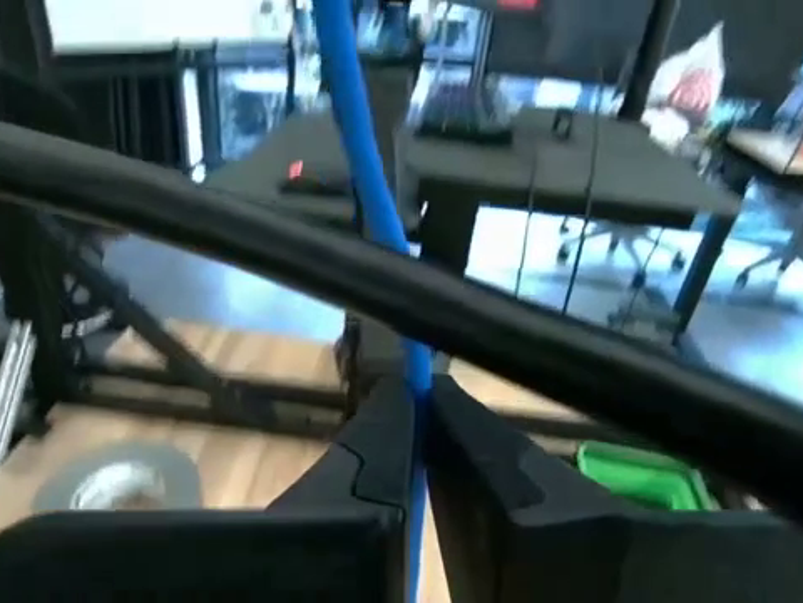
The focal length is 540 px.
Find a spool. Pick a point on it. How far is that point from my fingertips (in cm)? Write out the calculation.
Where the fingertips would meet: at (418, 394), depth ≈ 10.9 cm
Spool: at (134, 476), depth ≈ 48.5 cm
Forward = object depth − fingertip depth = 48.5 − 10.9 = 37.6 cm
Right of the fingertips ≈ -22.0 cm
Down from the fingertips ≈ 13.9 cm
Total distance = √(forward² + right² + down²) = √(37.6² + (-22.0)² + 13.9²) = 45.7 cm
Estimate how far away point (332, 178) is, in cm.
84.3
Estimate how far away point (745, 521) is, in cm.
3.4
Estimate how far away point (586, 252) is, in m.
2.858
